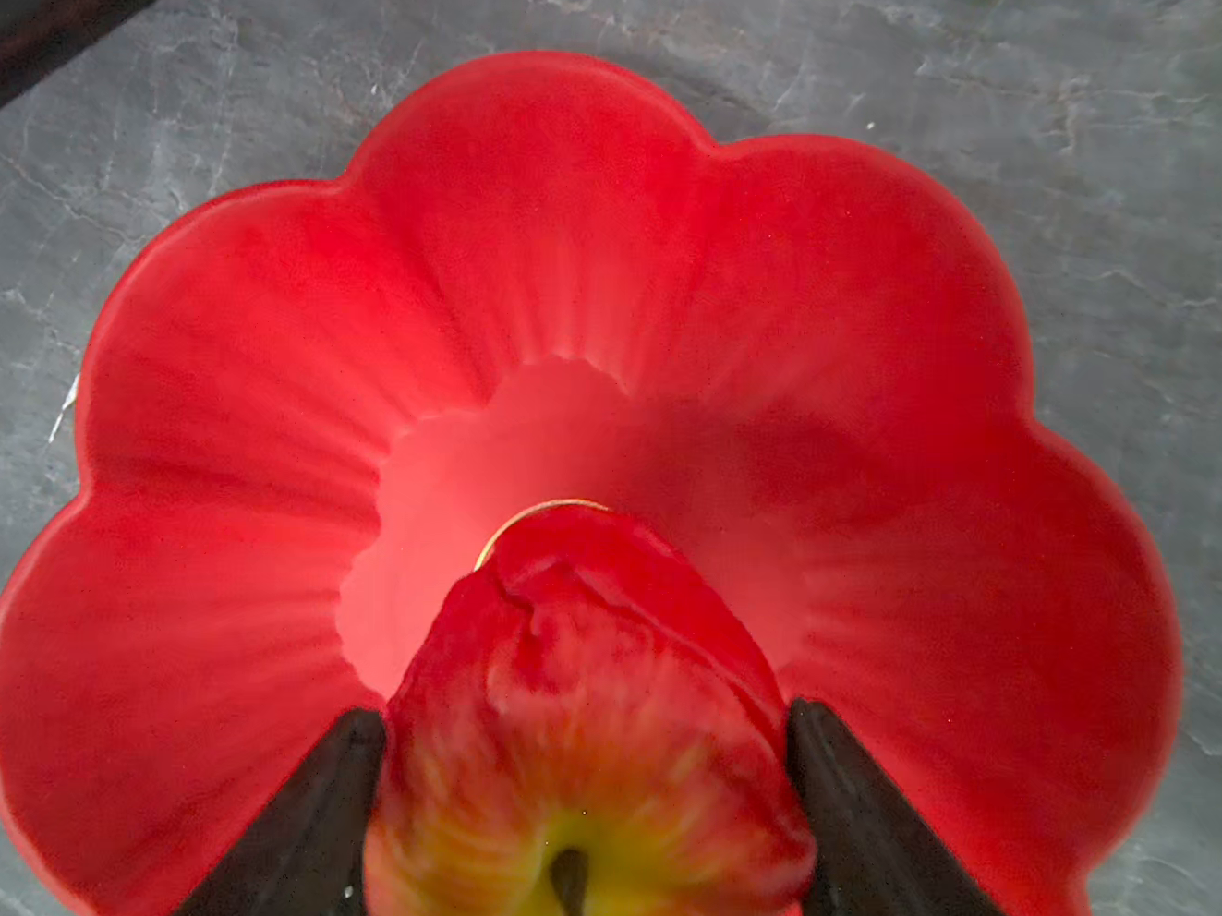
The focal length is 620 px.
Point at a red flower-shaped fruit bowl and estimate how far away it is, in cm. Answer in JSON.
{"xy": [573, 300], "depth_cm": 17.5}
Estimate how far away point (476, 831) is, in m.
0.078
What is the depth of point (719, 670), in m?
0.084
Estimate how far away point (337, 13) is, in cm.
19.8
